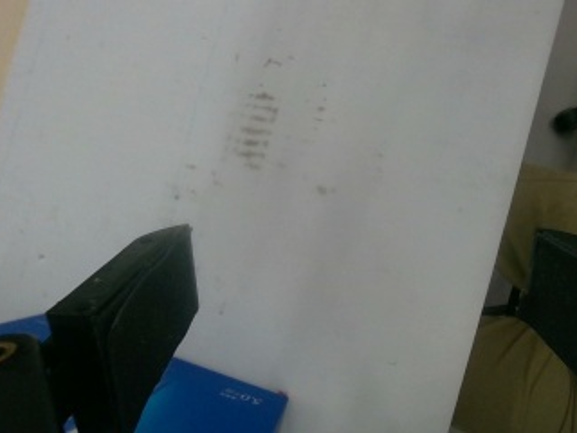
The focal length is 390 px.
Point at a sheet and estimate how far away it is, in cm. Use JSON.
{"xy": [370, 163], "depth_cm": 35.5}
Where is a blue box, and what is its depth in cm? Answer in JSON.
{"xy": [208, 406], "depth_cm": 29.9}
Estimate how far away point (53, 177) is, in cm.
38.4
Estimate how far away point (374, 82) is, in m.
0.359
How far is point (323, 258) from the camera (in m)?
0.354
